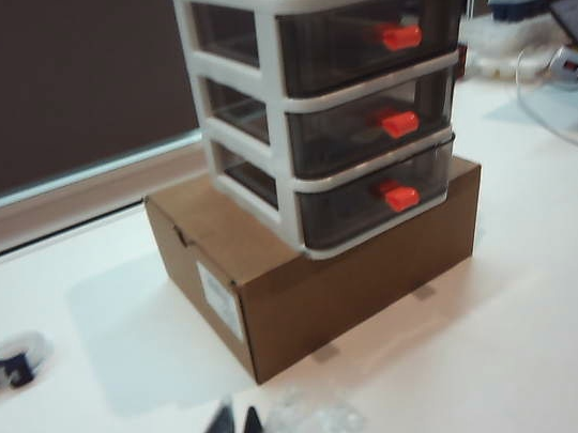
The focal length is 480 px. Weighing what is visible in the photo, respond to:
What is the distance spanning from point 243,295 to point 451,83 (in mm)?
198

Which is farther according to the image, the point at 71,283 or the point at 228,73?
the point at 71,283

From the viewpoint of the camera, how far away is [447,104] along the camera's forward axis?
1.115 feet

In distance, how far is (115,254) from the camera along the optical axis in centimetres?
51.5

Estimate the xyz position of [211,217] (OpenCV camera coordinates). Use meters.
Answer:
(-0.060, 0.001, 0.376)

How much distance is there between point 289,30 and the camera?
0.838 ft

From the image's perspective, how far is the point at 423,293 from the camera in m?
0.412

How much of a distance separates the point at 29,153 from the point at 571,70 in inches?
32.98

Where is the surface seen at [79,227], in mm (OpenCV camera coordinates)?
(-248, 13, 577)

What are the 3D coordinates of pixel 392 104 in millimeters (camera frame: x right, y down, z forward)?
(67, -72, 316)

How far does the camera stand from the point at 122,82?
2.176 ft

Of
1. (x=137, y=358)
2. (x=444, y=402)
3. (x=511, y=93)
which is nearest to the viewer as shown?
(x=444, y=402)

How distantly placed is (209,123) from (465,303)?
0.250 meters

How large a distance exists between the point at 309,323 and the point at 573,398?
0.175 m

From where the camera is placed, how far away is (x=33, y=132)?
627 mm

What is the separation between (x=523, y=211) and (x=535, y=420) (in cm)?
26.0

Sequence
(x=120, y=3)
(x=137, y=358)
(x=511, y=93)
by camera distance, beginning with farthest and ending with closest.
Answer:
(x=511, y=93) → (x=120, y=3) → (x=137, y=358)

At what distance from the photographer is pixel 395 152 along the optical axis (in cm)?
32.0

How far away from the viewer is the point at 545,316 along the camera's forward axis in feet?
1.225

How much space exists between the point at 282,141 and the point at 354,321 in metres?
0.166

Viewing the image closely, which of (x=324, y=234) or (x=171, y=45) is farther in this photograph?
(x=171, y=45)

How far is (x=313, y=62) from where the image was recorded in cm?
26.7

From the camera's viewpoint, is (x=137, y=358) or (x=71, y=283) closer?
(x=137, y=358)
